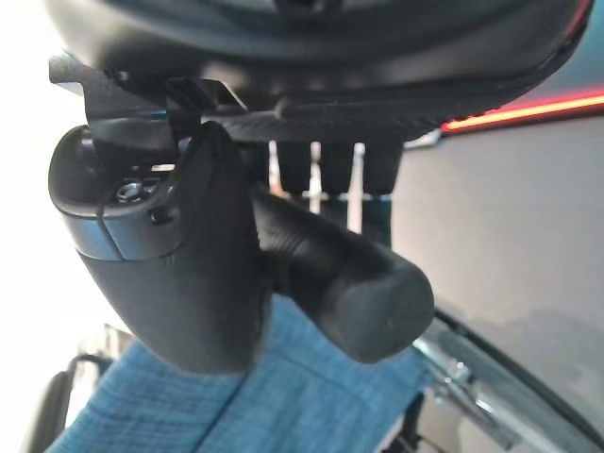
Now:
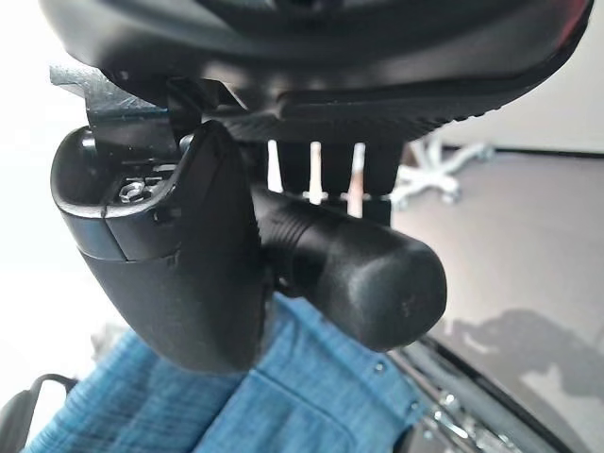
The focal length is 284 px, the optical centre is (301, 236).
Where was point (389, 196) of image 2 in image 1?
on the gripper
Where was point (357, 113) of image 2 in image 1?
on the gripper
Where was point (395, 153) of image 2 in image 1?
on the gripper
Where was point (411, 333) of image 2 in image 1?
on the gripper
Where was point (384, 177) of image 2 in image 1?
on the gripper
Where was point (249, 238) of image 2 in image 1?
on the gripper
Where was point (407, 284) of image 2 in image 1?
on the gripper
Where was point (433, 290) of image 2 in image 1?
on the gripper
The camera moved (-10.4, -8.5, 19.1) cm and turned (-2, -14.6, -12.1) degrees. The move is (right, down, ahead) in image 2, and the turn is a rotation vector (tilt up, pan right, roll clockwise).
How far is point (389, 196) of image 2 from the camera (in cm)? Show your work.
Same point in image 1: it moves with the camera, so can't triangulate
Depth by eye ≈ 12.6 cm
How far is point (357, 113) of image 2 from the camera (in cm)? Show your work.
Same point in image 1: it moves with the camera, so can't triangulate
Depth by eye ≈ 5.3 cm
